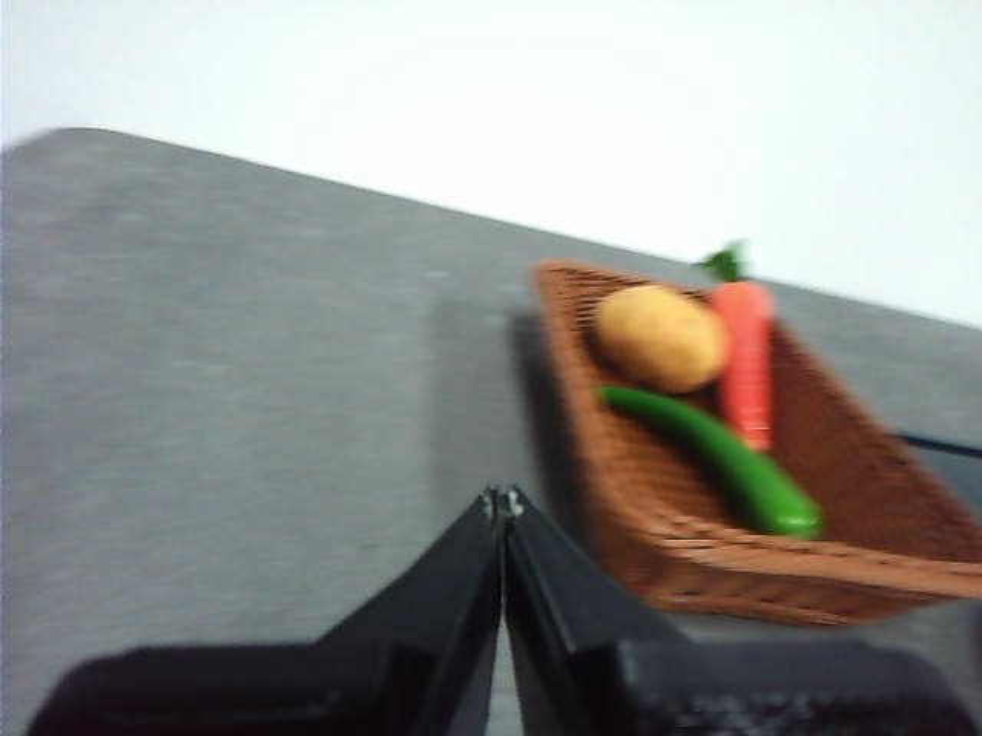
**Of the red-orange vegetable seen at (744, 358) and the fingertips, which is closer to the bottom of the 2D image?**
The fingertips.

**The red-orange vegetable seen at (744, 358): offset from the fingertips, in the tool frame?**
15.9 cm right, 8.2 cm down and 31.8 cm forward.

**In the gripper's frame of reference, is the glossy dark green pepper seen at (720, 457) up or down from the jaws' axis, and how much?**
10.6 cm down.

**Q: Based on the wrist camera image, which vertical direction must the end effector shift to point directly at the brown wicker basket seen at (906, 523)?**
Down.

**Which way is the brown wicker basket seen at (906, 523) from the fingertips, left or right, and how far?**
20.0 cm right.

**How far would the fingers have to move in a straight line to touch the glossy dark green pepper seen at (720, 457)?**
27.3 cm.

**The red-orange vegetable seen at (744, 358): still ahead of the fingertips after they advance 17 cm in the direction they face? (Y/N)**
Y.

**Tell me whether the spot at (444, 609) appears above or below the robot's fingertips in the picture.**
Below.

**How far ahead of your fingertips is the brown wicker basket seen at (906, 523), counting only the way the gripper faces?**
18.4 cm.

